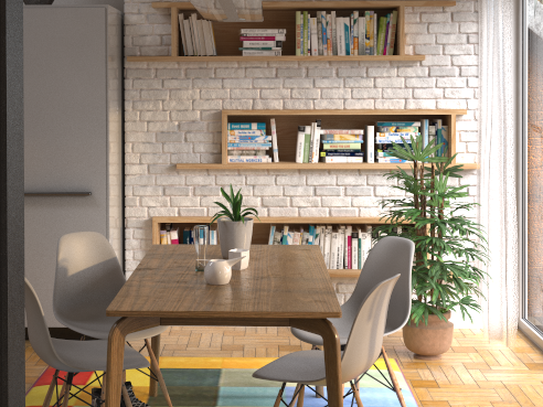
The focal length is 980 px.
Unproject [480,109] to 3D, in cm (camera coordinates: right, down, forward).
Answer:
(128, -58, 605)

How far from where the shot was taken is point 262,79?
20.2 feet

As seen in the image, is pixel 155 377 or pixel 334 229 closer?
pixel 155 377

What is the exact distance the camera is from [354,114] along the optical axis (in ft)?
20.0

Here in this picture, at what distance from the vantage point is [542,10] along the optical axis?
566 centimetres

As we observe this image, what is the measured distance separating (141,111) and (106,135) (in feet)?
1.73

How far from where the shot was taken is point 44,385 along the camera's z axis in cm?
499

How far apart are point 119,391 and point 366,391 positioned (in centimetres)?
186

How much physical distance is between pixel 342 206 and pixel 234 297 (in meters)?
2.76

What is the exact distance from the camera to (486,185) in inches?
227

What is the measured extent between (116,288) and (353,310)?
3.73 feet

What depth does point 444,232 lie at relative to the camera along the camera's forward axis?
17.2 feet

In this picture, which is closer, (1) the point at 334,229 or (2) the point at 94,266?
(2) the point at 94,266

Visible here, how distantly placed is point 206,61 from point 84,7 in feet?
2.91

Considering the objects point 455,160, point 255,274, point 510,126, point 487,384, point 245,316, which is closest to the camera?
point 245,316

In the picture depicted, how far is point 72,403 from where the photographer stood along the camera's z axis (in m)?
4.71

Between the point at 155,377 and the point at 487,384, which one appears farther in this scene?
the point at 487,384

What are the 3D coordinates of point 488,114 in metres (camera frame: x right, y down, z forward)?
(1.26, -0.52, 5.73)

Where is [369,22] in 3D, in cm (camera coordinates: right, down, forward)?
(62, -114, 614)

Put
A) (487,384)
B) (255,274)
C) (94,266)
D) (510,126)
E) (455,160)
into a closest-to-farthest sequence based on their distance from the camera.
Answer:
(255,274), (94,266), (487,384), (510,126), (455,160)

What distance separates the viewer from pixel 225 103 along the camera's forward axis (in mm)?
6167

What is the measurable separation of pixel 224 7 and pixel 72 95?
2159 millimetres

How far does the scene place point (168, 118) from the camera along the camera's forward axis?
20.2ft
